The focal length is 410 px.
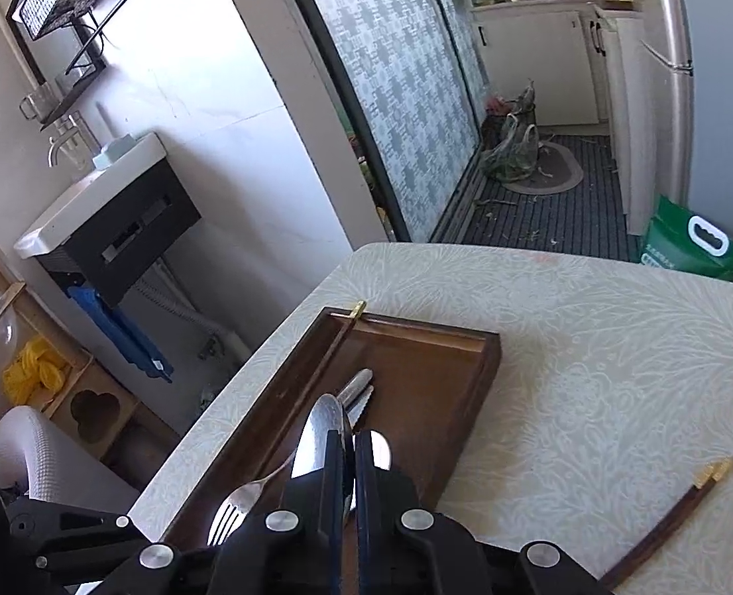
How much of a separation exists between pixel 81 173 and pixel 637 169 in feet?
5.37

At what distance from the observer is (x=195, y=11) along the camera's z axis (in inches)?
20.85

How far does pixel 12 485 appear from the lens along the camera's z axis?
0.62 m

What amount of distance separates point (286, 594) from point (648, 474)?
26.1 cm

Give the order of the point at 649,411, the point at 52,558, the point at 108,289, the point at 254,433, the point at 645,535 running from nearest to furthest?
the point at 52,558 → the point at 645,535 → the point at 649,411 → the point at 254,433 → the point at 108,289

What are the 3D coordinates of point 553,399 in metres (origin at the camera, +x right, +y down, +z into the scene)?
(0.145, 0.075, 0.282)

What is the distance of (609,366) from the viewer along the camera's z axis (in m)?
0.28

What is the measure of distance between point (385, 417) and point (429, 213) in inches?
40.63

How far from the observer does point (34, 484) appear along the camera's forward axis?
48.2cm

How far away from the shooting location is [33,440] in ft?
1.86

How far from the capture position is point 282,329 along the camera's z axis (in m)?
0.46

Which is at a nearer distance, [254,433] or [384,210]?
[254,433]

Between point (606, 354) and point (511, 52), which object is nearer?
point (606, 354)

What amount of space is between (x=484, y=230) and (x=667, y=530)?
1.36 m

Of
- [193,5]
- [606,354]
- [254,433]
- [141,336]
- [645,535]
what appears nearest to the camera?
[645,535]

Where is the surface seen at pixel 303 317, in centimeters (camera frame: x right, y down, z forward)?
(-7.2, 2.2, 46.2)

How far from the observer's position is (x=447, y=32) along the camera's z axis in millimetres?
1398

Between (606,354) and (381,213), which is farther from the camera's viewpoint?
(381,213)

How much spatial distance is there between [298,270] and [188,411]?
2.554ft

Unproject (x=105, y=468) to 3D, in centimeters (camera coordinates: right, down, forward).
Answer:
(-62.7, 40.0, 76.7)

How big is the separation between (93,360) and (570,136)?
2.29 metres

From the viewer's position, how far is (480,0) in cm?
157.0

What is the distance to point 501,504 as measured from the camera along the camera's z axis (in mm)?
237
